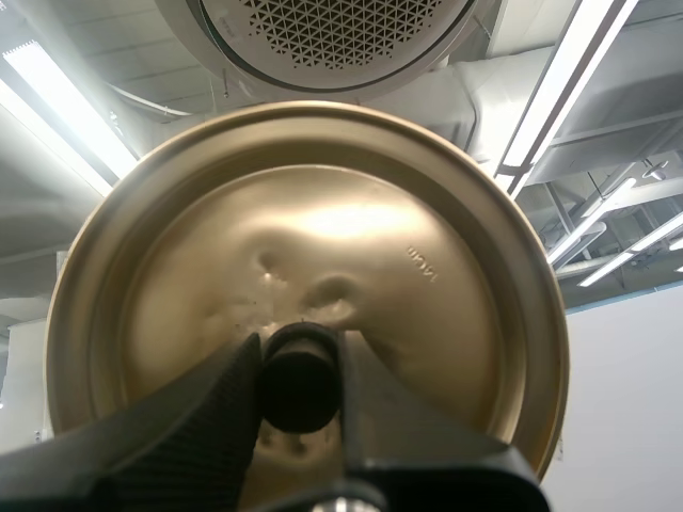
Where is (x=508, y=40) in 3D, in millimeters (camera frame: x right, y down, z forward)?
(857, -1158, 2212)

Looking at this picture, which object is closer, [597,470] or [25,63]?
[597,470]

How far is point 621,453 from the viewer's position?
0.503 meters

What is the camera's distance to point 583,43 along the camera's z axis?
1.324m

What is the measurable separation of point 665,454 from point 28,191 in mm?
3277

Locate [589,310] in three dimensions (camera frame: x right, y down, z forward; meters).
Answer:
(0.328, 0.076, 0.562)

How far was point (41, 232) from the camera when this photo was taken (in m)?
2.956

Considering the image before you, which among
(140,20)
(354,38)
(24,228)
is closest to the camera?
(354,38)

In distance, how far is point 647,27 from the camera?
2190 mm

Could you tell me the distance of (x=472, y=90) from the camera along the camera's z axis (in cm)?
214.3

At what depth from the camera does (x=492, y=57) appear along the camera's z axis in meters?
2.289

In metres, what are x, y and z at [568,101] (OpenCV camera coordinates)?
(0.861, -0.602, 1.615)

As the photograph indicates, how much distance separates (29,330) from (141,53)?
2841 millimetres

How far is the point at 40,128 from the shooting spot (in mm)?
1355

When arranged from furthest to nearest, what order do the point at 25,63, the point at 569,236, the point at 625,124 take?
the point at 569,236
the point at 625,124
the point at 25,63

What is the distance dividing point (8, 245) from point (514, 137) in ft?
11.385

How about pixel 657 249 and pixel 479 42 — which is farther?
pixel 657 249

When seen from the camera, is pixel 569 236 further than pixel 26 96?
Yes

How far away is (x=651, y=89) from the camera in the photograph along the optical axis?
220.1cm

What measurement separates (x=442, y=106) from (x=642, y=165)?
1.803m

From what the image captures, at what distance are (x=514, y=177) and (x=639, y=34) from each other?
0.954 meters

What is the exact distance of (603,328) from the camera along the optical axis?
0.555 metres

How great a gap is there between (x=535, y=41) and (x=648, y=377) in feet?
7.463
